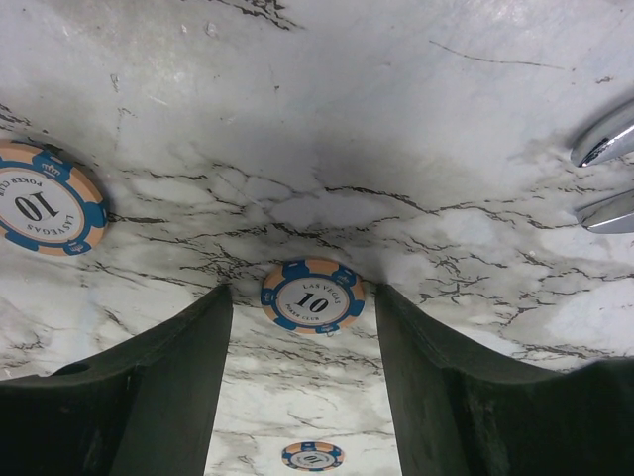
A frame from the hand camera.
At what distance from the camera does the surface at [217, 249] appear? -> 5.4 inches
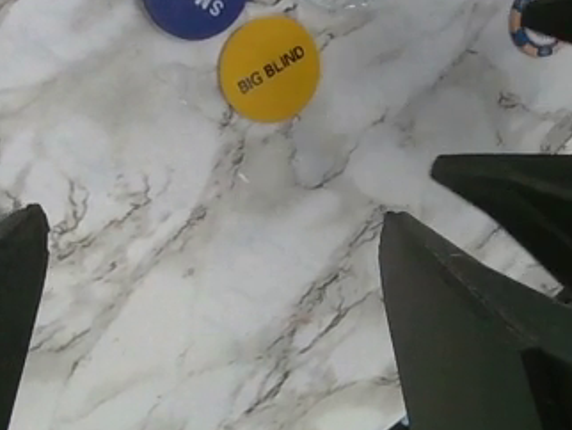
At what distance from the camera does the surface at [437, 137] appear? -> 14.1 inches
